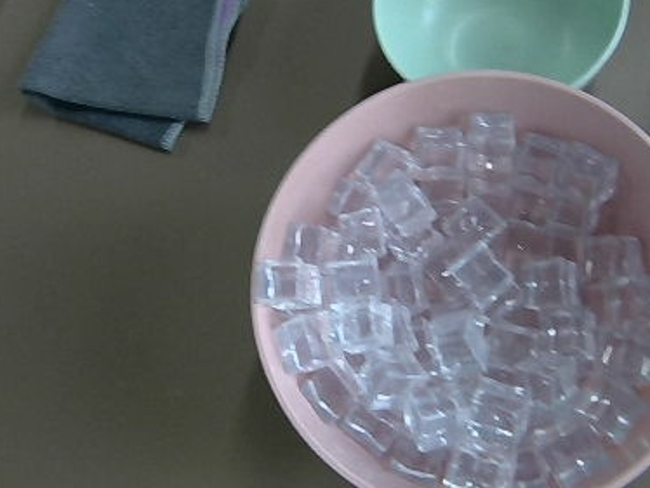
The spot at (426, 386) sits 36.9 cm from the camera.
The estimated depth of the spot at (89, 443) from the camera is 46.2 cm.
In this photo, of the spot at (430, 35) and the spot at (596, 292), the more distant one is the spot at (430, 35).
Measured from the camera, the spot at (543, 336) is 37.9 cm away.
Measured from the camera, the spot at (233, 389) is 45.3 cm away.
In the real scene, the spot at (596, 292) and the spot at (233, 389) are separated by 20.4 cm, point to point.
